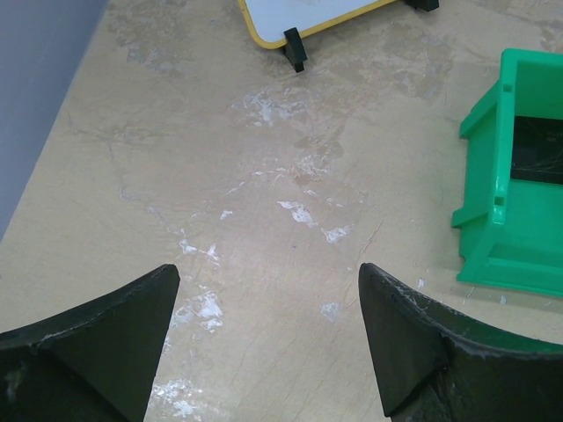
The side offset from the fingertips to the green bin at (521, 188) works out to 0.228 metres to the right.
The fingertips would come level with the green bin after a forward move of 0.147 metres.
